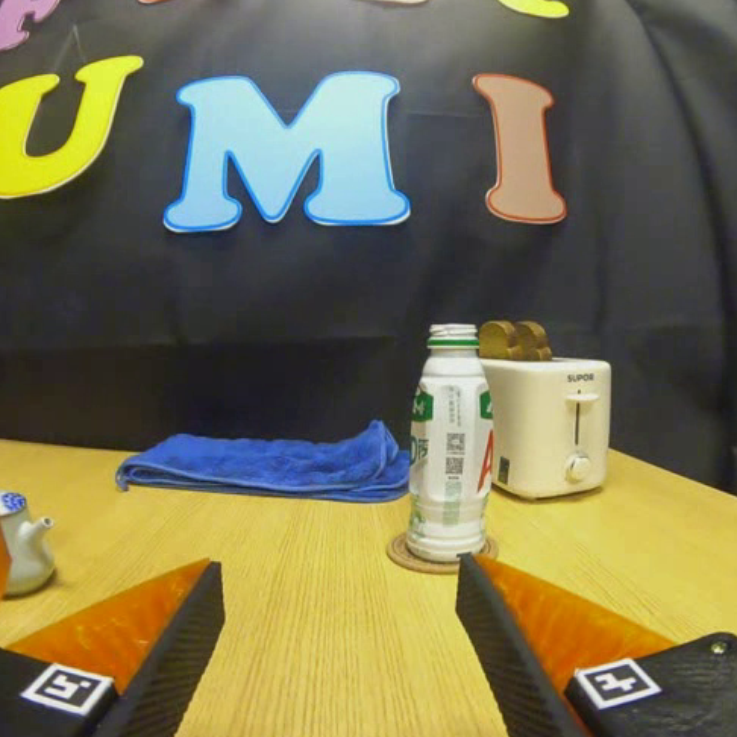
(1) What distance separates the coaster seen at column 404, row 557 from the blue towel seen at column 351, row 470 in m? Just the number.
Solution: 0.187
(2) How far is the teapot seen at column 34, row 564 to the bottle seen at column 451, row 458 in m? Just the number.
Solution: 0.311
